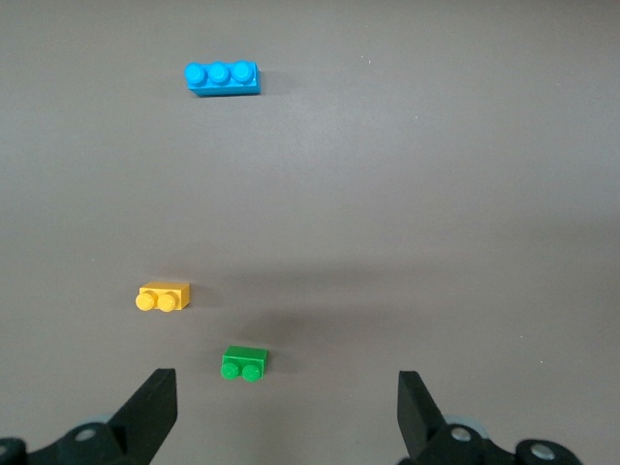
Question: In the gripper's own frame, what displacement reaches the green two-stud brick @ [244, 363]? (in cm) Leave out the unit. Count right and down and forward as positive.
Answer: (-9.2, 16.1, 38.1)

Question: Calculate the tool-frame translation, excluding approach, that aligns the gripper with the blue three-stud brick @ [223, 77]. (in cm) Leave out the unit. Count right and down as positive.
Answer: (-11.0, -24.3)

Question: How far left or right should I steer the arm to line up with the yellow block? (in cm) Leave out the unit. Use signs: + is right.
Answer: -20.5

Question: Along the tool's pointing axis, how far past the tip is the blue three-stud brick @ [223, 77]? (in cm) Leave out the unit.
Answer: 35.6

